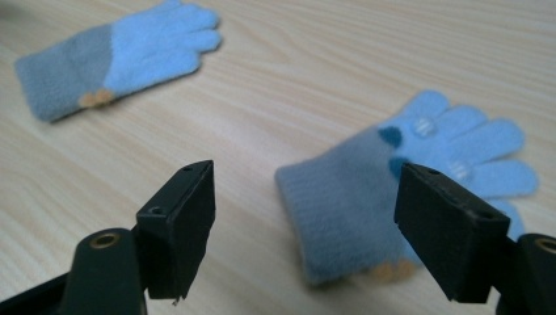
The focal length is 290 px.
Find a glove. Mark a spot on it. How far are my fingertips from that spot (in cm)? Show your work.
Where the fingertips would meet: pixel (299, 179), depth ≈ 11.2 cm
Glove: pixel (130, 54), depth ≈ 19.2 cm
Forward = object depth - fingertip depth = 19.2 - 11.2 = 8.0 cm
Right of the fingertips ≈ -10.9 cm
Down from the fingertips ≈ -7.9 cm
Distance = √(forward² + right² + down²) = √(8.0² + (-10.9)² + (-7.9)²) = 15.7 cm
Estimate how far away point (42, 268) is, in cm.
13.8
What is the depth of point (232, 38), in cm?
21.0
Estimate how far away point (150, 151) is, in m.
0.167
